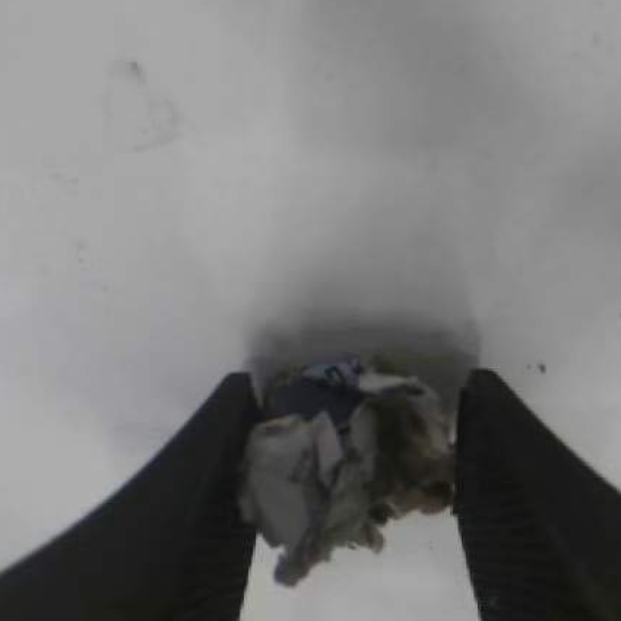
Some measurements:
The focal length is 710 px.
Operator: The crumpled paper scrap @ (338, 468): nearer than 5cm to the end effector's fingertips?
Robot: yep
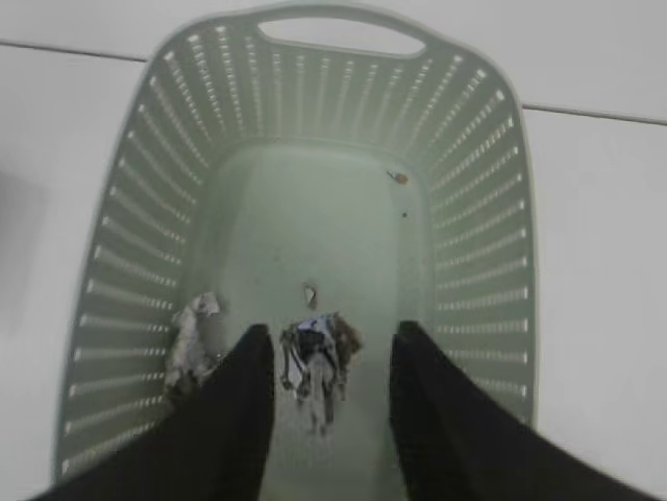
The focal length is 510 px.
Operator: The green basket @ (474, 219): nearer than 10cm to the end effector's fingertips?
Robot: nope
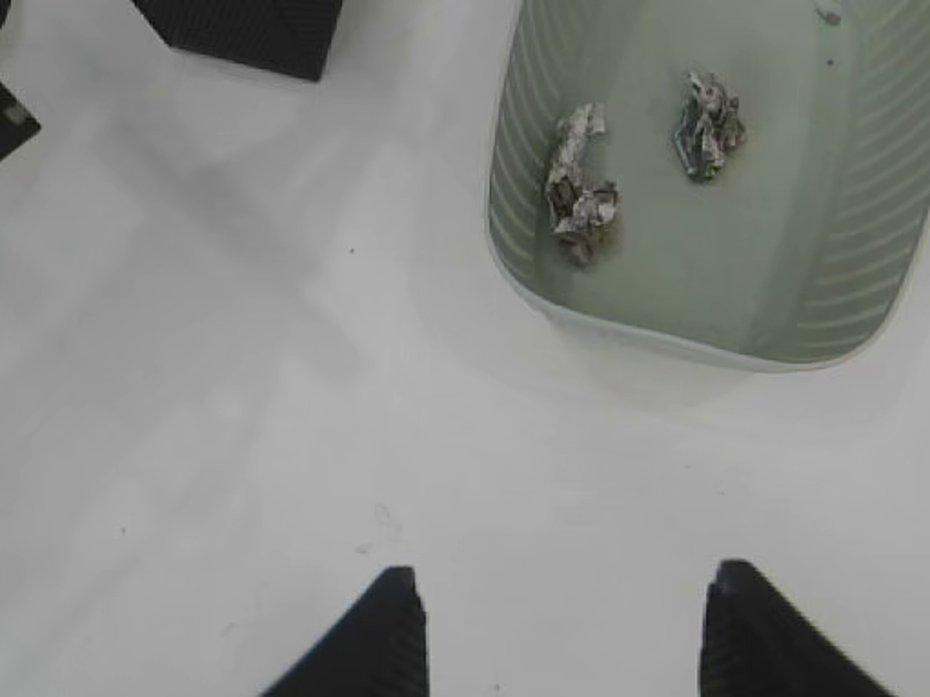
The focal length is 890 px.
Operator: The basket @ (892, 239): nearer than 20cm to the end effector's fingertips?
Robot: nope
